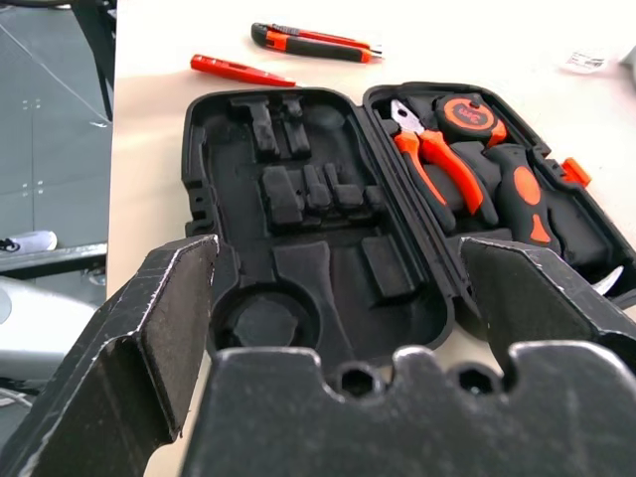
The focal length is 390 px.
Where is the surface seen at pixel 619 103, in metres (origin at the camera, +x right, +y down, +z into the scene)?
(0.339, -0.146, 0.442)

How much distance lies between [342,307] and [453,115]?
210 millimetres

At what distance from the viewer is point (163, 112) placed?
34.6 centimetres

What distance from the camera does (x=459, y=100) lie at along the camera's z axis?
1.176 feet

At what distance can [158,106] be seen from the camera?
35.1 cm

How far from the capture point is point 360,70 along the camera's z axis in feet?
1.406

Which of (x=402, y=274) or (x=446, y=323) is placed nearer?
(x=446, y=323)

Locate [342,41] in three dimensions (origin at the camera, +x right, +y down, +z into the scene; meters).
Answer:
(0.029, -0.216, 0.440)

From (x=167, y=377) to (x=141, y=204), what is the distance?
24.0 centimetres

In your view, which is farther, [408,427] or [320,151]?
[320,151]

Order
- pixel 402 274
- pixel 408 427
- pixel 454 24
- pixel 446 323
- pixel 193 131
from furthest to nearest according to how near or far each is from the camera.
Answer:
pixel 454 24 → pixel 193 131 → pixel 402 274 → pixel 446 323 → pixel 408 427

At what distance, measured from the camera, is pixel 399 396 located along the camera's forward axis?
4.8 cm

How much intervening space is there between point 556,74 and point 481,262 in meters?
0.497

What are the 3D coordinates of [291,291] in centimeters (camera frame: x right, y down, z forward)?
(-1.4, 3.2, 22.6)

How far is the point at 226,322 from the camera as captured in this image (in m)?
0.213

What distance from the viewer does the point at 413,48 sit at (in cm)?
47.3

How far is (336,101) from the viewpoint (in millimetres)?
341

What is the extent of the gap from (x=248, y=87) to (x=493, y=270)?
0.348 metres

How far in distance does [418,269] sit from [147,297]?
0.658 feet

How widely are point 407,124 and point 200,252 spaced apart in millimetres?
280

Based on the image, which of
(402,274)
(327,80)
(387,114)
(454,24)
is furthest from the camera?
(454,24)

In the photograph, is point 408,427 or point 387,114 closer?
point 408,427

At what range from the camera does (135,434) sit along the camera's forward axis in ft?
0.202
